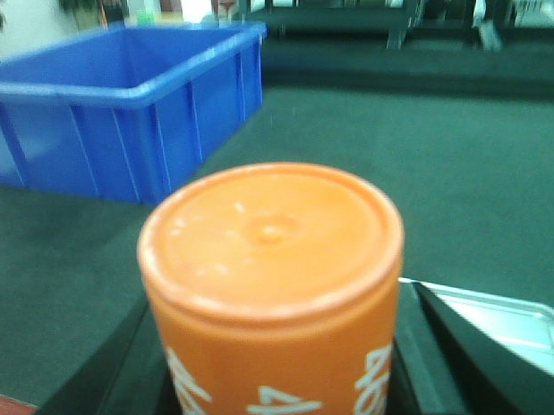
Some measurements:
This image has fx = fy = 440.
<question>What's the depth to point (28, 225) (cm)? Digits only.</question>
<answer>59.6</answer>
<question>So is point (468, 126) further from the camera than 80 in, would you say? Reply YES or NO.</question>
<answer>NO</answer>
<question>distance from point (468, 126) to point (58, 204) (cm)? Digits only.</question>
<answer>70.1</answer>
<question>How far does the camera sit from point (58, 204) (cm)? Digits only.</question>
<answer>63.9</answer>
